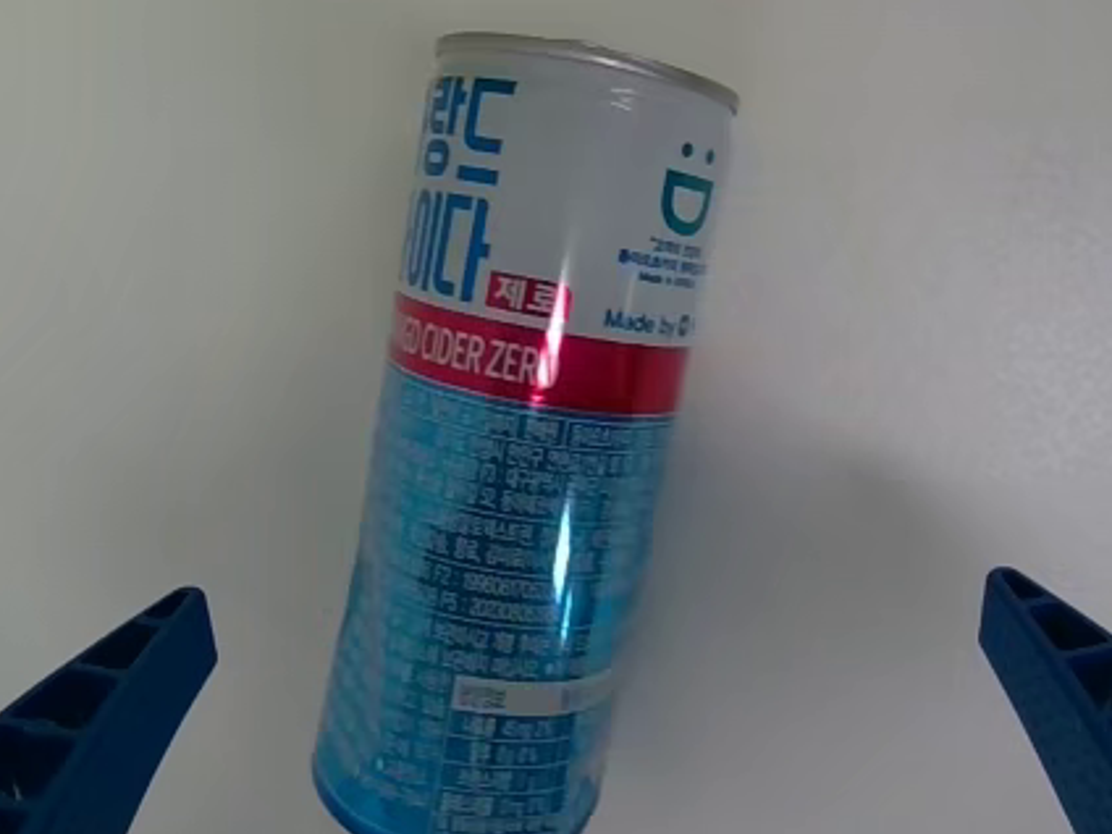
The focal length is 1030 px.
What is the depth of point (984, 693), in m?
0.17
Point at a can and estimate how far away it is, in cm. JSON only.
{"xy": [557, 245], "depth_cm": 15.3}
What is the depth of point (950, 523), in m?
0.17
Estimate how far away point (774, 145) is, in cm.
17.6
